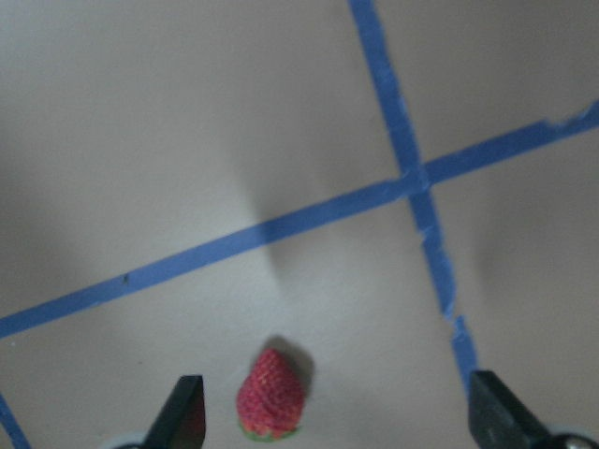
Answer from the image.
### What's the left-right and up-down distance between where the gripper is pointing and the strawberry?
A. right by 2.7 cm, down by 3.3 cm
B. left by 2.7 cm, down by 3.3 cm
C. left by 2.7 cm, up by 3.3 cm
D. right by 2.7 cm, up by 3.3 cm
B

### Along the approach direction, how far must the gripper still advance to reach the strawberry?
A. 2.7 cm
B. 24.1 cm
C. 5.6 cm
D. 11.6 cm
C

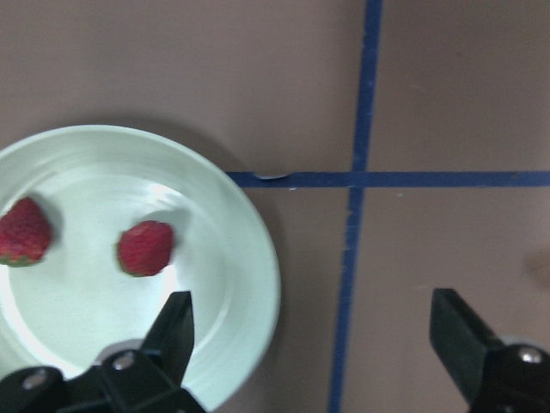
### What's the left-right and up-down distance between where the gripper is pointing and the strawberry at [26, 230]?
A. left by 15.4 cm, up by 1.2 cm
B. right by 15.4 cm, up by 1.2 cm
A

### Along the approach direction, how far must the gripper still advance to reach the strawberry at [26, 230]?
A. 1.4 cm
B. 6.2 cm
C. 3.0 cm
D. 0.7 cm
B

